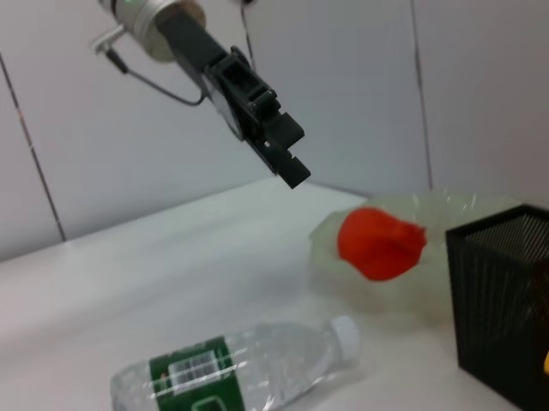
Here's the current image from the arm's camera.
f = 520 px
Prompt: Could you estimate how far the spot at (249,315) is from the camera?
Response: That's 519 mm.

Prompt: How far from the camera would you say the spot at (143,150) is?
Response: Close to 913 mm.

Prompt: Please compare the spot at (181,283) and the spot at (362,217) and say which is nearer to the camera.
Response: The spot at (362,217) is in front.

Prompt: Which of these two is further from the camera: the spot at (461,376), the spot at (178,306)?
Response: The spot at (178,306) is further away.

